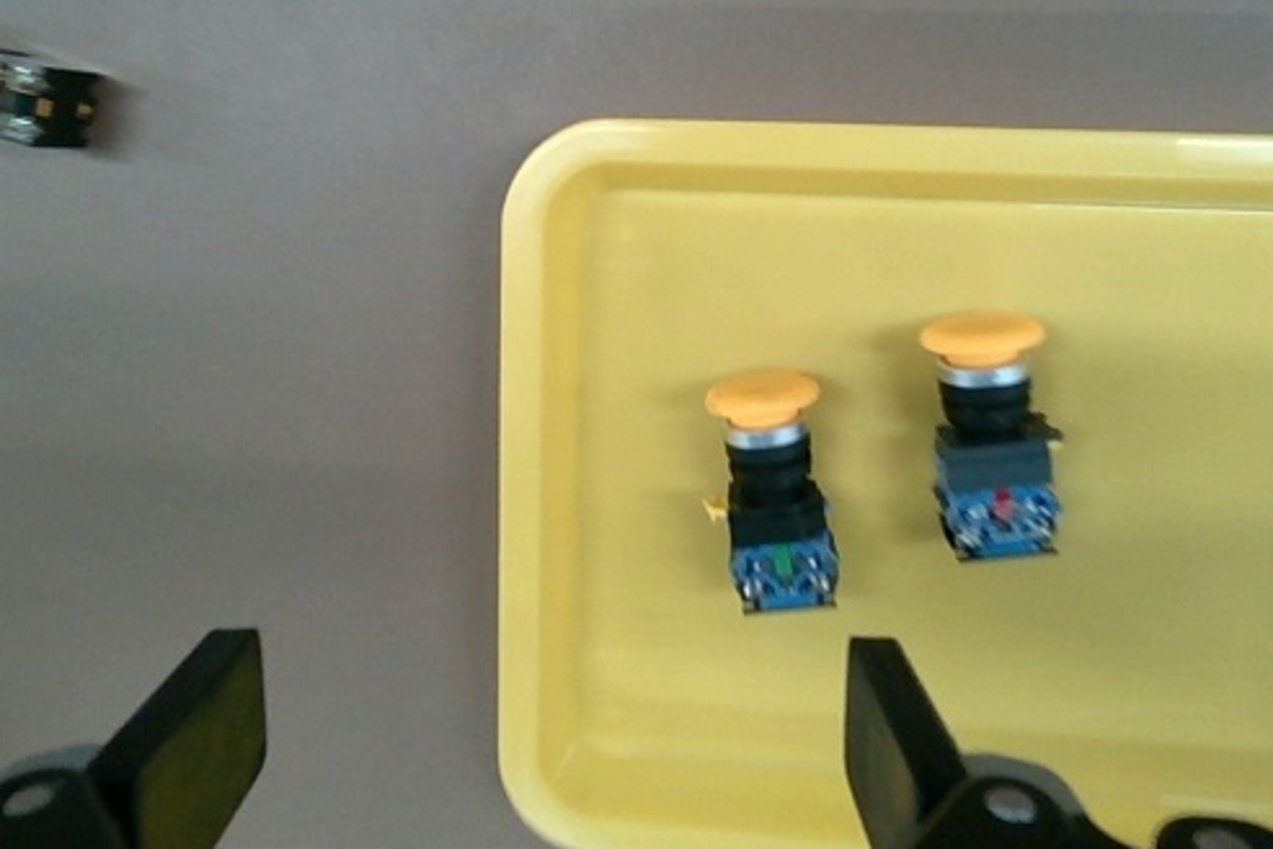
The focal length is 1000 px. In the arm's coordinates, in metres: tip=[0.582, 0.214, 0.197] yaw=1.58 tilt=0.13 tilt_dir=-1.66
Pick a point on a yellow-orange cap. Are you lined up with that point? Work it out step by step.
Yellow-orange cap: at (755, 398)
Going straight down, the gripper lands at: (668, 403)
Gap right in the image ~ 0.031 m
Gap up in the image ~ 0.008 m
Image right, in the arm's axes = (cos(yaw), sin(yaw)) = (cos(1.58), sin(1.58)) = (-0.009, 1.000)
Image up, in the arm's axes = (-sin(yaw), cos(yaw)) = (-1.000, -0.009)
Move = gap right * image right + gap up * image up = 0.031 * (-0.009, 1.000) + 0.008 * (-1.000, -0.009) = (-0.008, 0.031) m
Target = tip + move = (0.582, 0.214) + (-0.008, 0.031) = (0.574, 0.245) m
Distance to move = sqrt((-0.008)**2 + 0.031**2) = 0.032 m
Lined up (within 0.02 m)? 0.032 >= 0.02, so no
